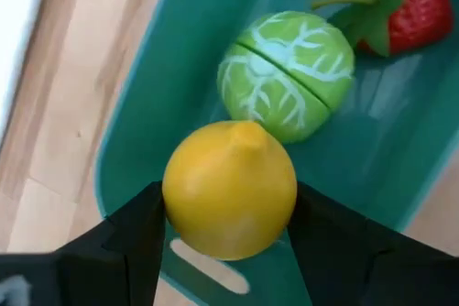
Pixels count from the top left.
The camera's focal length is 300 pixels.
Tell me the distance from the viewpoint to the yellow fruit.
1: 29 centimetres
2: 8 centimetres
3: 4 centimetres
4: 15 centimetres
=> 2
Tell me the distance from the viewpoint to the red strawberry.
1: 15 centimetres
2: 11 centimetres
=> 2
Tell me the distance from the viewpoint to the teal tub.
1: 6 centimetres
2: 13 centimetres
=> 2
